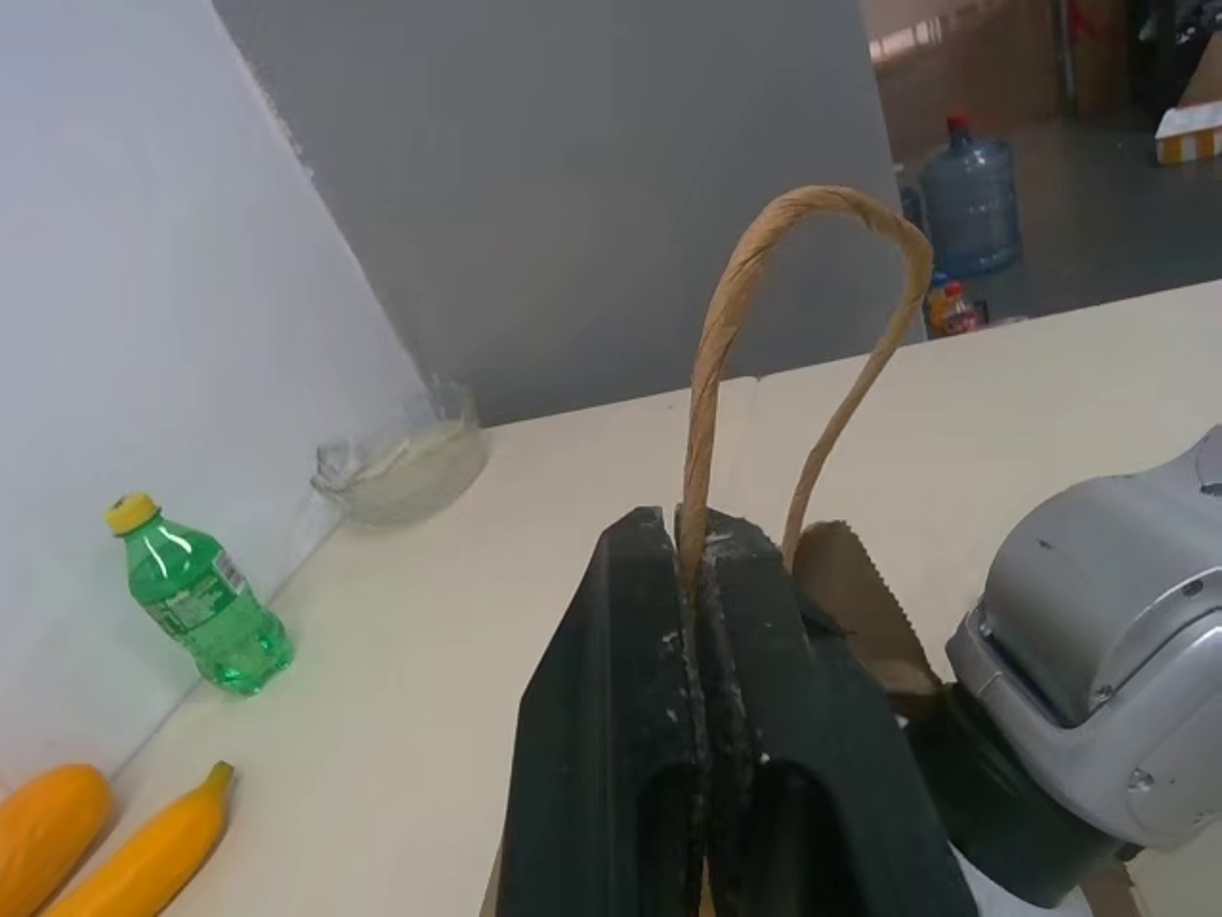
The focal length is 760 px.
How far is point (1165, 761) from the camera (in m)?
0.16
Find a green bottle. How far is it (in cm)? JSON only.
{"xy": [184, 581], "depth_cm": 50.8}
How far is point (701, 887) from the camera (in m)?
0.07
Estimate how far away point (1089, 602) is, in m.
0.16
